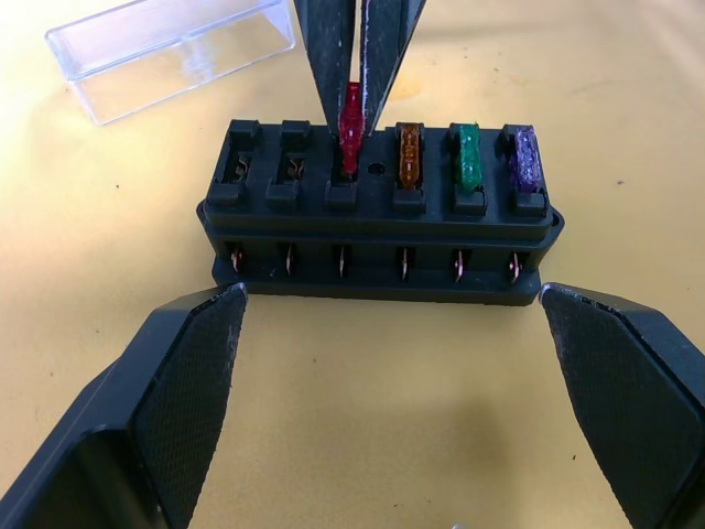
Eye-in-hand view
What is the depth value of the red fuse at (x=349, y=125)? In centimeters, please. Leave out the unit. 10.8
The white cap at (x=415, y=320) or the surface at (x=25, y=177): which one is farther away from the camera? not in frame
what depth is the fuse box at (x=379, y=209) at
In centimeters, please. Leave out the unit. 11.5
Which is farther from the spot the photo was taken from, the surface at (x=593, y=274) or the surface at (x=684, y=366)? surface at (x=593, y=274)
How far away from the viewer does the surface at (x=176, y=330) sit? In centimeters, please. Leave out the unit. 6.9
